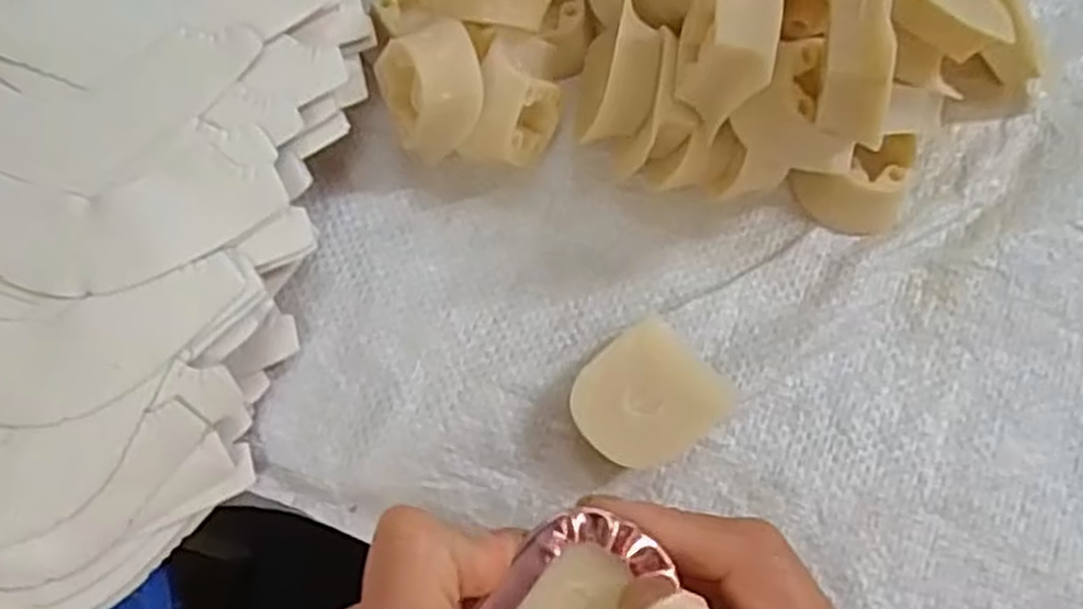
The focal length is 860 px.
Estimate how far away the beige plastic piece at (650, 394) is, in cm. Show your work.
Edges: (595, 450), (694, 351)
Physical span ≈ 4.5 cm
Span in pixels = √((694 - 595)² + (450 - 351)²) = 140 px
Depth = focal length · physical span / span in pixels = 860 · 4.5 / 140 = 27.6 cm
